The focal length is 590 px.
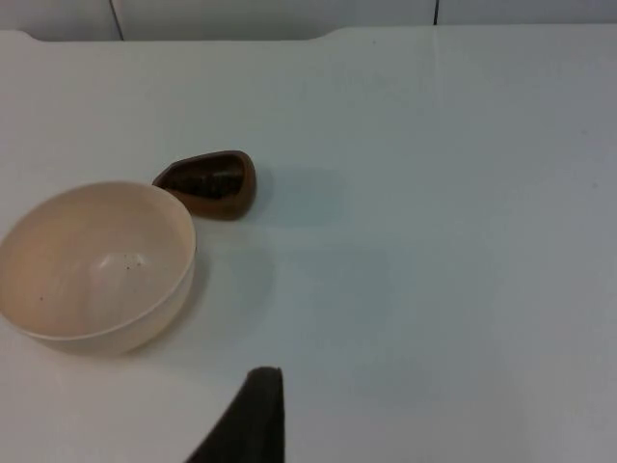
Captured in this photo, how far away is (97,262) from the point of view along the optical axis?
1.636 ft

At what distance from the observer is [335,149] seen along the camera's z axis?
58.7cm

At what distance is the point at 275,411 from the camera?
9.8 centimetres

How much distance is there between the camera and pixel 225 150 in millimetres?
591

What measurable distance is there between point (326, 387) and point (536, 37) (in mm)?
514

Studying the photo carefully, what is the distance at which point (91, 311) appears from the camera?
1.541 feet

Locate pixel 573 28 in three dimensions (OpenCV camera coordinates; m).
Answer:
(0.316, -0.262, 0.707)

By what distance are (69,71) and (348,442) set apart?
54.8 cm

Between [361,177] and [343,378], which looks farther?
[361,177]

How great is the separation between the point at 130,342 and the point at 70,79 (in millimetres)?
409

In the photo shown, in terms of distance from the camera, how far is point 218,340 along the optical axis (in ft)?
1.472

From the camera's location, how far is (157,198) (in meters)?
0.460

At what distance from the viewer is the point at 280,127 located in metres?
0.612

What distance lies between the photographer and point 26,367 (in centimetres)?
44.3

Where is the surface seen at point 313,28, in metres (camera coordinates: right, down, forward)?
(0.008, -0.278, 0.747)

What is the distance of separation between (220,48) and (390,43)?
0.673ft

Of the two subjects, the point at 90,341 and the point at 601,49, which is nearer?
the point at 90,341

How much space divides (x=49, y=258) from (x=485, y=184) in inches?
14.98

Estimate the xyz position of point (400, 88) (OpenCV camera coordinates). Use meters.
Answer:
(0.102, -0.176, 0.647)

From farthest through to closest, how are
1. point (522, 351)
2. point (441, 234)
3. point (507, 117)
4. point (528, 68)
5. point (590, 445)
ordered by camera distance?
point (528, 68) > point (507, 117) > point (441, 234) > point (522, 351) > point (590, 445)

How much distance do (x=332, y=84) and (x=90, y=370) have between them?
0.398 meters

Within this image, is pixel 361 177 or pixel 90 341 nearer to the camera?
pixel 90 341

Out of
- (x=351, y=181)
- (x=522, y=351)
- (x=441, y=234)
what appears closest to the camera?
(x=522, y=351)
